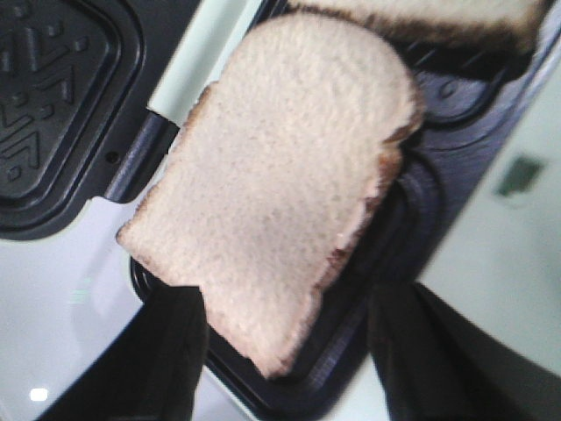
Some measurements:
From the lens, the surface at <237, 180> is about 19 centimetres away.
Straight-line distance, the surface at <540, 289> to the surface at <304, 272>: 8 centimetres.
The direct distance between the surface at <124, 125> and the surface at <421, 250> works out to 15 centimetres.
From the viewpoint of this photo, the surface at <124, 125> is 22 centimetres away.
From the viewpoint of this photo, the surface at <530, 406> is 6 centimetres away.
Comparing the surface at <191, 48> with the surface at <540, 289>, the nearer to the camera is the surface at <540, 289>.
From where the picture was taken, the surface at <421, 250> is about 16 centimetres away.
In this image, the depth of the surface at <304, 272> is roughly 17 centimetres.
